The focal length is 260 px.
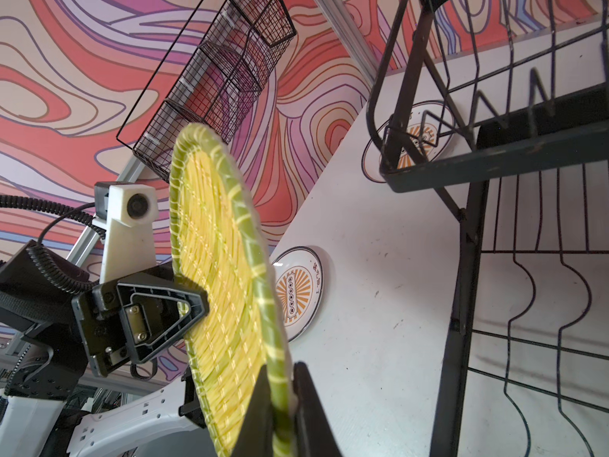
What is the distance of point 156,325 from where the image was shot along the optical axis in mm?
199

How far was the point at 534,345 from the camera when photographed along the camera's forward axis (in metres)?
0.28

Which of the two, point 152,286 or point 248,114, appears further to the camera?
point 248,114

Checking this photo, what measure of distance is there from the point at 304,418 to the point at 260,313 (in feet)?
0.09

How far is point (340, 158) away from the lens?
2.230 feet

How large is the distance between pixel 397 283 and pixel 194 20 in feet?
2.02

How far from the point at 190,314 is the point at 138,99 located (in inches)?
19.33

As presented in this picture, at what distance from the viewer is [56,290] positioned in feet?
0.71

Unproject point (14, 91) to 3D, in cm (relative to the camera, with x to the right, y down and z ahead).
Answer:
(-51.5, -22.8, 41.2)

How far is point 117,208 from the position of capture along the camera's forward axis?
199 mm

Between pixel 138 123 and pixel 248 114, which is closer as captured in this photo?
pixel 138 123

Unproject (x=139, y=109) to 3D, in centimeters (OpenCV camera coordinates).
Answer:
(-34.5, -23.2, 50.9)

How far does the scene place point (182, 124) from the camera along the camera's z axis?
0.54 m

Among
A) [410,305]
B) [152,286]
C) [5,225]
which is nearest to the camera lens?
[152,286]

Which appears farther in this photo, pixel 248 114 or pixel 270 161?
pixel 270 161

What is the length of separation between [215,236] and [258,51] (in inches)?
22.98

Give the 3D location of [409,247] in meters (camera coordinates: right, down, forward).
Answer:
(0.162, 0.028, 0.426)

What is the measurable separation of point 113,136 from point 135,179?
0.293 ft

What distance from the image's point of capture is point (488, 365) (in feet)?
0.96

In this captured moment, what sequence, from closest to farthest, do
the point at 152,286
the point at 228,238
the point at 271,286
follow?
1. the point at 271,286
2. the point at 228,238
3. the point at 152,286

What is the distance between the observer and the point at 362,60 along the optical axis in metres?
0.73

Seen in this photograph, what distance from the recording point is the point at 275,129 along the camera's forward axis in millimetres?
678

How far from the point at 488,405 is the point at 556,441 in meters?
0.05
